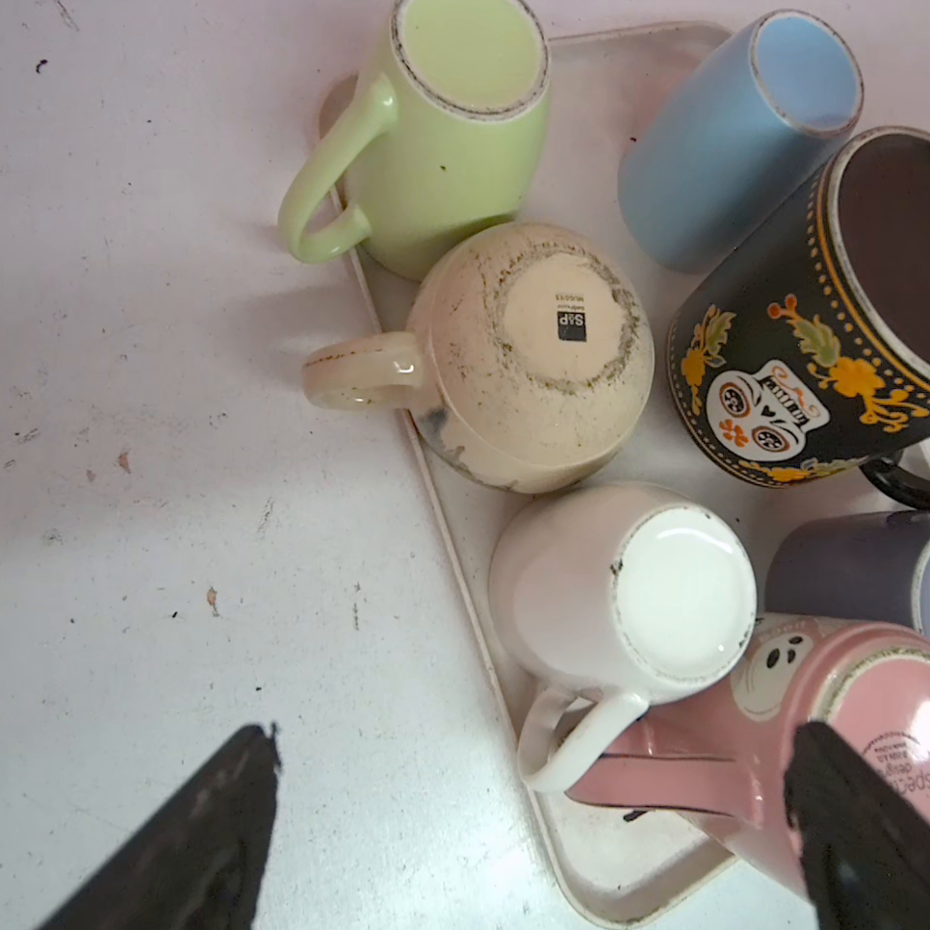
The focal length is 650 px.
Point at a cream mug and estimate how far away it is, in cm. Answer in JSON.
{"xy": [518, 366], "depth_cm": 22.0}
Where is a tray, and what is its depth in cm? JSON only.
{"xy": [627, 867], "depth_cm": 28.2}
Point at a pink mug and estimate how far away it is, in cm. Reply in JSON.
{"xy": [858, 675], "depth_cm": 20.1}
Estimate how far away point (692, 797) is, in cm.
21.0
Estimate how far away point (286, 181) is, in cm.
30.6
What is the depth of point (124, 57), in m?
0.297
